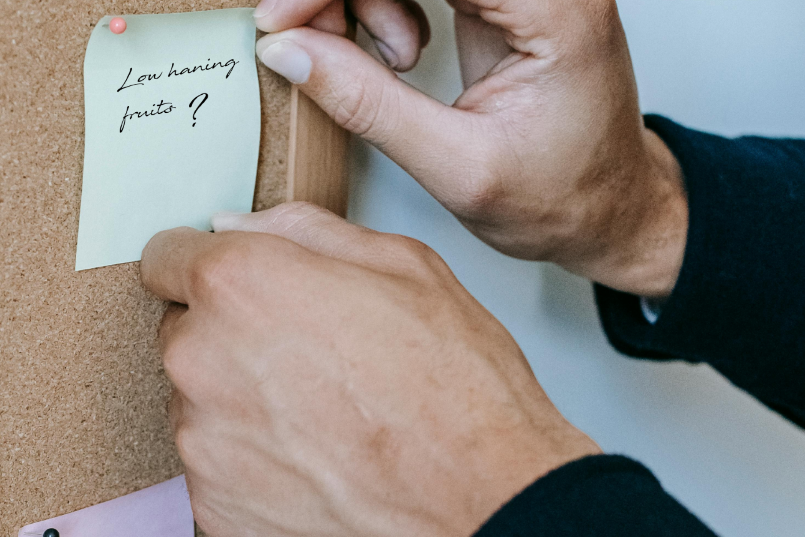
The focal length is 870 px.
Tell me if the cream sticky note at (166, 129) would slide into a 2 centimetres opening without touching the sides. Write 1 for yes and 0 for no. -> 0
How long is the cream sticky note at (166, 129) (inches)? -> 3.0
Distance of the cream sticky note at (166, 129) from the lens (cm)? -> 24.9
